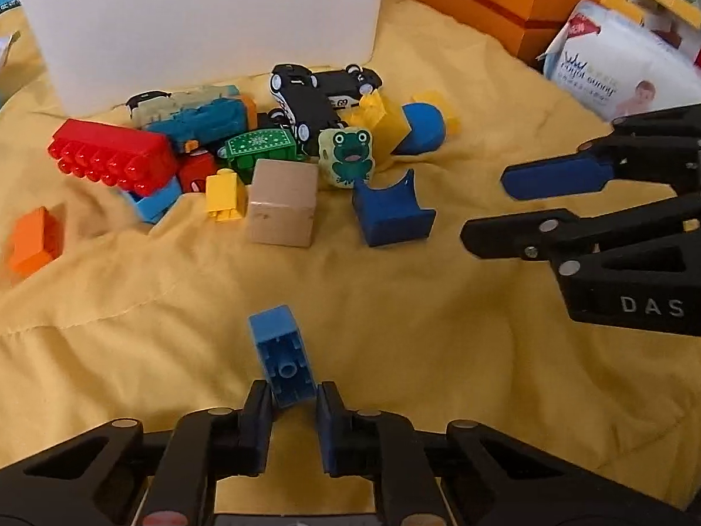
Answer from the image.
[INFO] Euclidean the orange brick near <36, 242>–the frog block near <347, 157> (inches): 6.1
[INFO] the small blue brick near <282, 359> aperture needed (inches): 0.6
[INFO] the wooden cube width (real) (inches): 1.1
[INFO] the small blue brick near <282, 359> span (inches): 1.3
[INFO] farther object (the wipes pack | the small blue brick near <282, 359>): wipes pack
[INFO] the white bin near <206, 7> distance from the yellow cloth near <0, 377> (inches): 9.1
